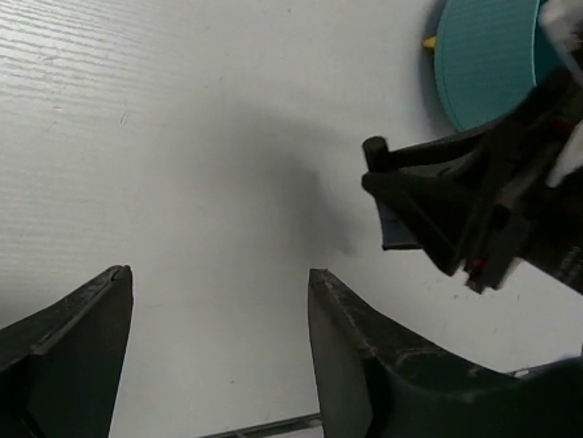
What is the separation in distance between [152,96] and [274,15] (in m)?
0.104

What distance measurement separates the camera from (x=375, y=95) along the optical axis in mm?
406

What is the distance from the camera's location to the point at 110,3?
0.270m

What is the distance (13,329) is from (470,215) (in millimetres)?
209

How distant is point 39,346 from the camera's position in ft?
0.272

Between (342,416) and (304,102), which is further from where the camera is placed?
(304,102)

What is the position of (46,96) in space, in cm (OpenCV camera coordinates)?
(-12.7, -6.4, 25.4)

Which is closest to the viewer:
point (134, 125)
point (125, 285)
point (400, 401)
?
point (400, 401)

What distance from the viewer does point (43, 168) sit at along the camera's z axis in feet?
0.847

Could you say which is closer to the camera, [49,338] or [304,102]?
[49,338]

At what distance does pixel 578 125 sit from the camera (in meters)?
0.208

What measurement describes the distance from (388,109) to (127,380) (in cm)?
28.0

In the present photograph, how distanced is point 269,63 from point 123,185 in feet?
0.420

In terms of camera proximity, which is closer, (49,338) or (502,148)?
(49,338)

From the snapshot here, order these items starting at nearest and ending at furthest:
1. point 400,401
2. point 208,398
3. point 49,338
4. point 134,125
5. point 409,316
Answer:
point 400,401
point 49,338
point 134,125
point 208,398
point 409,316

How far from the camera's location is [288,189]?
36.4cm

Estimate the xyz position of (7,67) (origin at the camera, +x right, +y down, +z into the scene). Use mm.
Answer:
(-141, -75, 241)

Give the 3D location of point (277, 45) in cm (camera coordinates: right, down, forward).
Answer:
(-1.0, -11.5, 34.3)

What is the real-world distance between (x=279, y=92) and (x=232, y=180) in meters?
0.069

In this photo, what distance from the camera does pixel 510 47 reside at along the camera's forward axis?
1.207 feet

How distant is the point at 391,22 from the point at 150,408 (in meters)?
0.331

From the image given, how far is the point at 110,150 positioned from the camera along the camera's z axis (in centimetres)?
28.0

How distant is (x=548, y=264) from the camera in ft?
0.800
